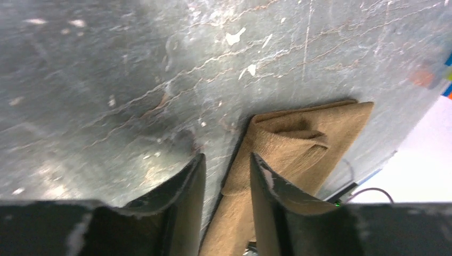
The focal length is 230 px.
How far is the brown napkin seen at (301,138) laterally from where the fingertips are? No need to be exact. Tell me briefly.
Just about 6 centimetres right.
